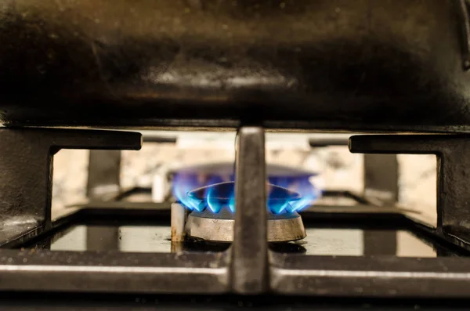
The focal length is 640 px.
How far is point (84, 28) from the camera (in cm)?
24.5
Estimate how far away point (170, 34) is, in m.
0.245
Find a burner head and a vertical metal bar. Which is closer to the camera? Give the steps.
Burner head: at (224, 213), depth ≈ 28.5 cm
Vertical metal bar: at (249, 215), depth ≈ 23.6 cm
Depths: 23.6 < 28.5
Closer: vertical metal bar
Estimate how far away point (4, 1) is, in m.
0.247
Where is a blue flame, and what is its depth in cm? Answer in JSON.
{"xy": [229, 193], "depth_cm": 29.5}
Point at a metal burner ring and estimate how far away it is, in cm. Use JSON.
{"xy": [225, 228], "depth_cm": 27.7}
